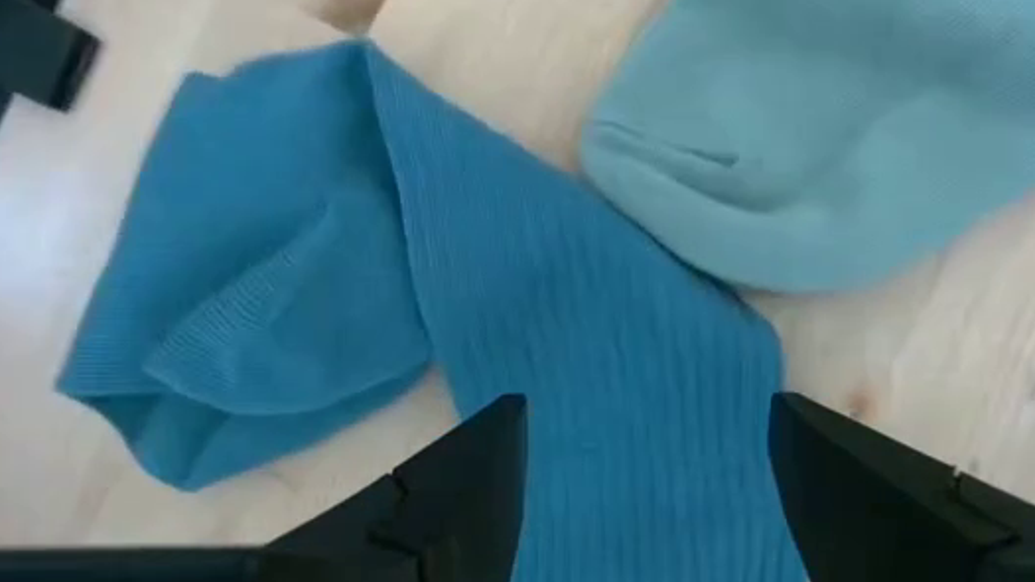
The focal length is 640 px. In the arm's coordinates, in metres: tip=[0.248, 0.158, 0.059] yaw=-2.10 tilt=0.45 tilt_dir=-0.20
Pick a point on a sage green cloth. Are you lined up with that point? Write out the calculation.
Sage green cloth: pixel (878, 111)
Going straight down, the gripper lands at: (656, 399)
Offset right in the image ≈ 0.053 m
Offset up in the image ≈ 0.068 m
Image right, in the arm's axes = (cos(yaw), sin(yaw)) = (cos(-2.10), sin(-2.10)) = (-0.505, -0.863)
Image up, in the arm's axes = (-sin(yaw), cos(yaw)) = (0.863, -0.505)
Move = offset right × image right + offset up × image up = 0.053 × (-0.505, -0.863) + 0.068 × (0.863, -0.505) = (0.032, -0.080) m
New position = tip + move = (0.248, 0.158) + (0.032, -0.080) = (0.280, 0.078) m
Length of the move = √(0.032² + (-0.080)²) = 0.086 m
Lined up (within 0.02 m)? 0.086 ≥ 0.02, so no
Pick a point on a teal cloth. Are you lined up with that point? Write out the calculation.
Teal cloth: pixel (541, 385)
Going straight down, the gripper lands at: (656, 399)
Offset right in the image ≈ -0.027 m
Offset up in the image ≈ 0.003 m
Image right, in the arm's axes = (cos(yaw), sin(yaw)) = (cos(-2.10), sin(-2.10)) = (-0.505, -0.863)
Image up, in the arm's axes = (-sin(yaw), cos(yaw)) = (0.863, -0.505)
Move = offset right × image right + offset up × image up = -0.027 × (-0.505, -0.863) + 0.003 × (0.863, -0.505) = (0.016, 0.022) m
New position = tip + move = (0.248, 0.158) + (0.016, 0.022) = (0.264, 0.180) m
Length of the move = √(0.016² + 0.022²) = 0.027 m
Lined up (within 0.02 m)? 0.027 ≥ 0.02, so no
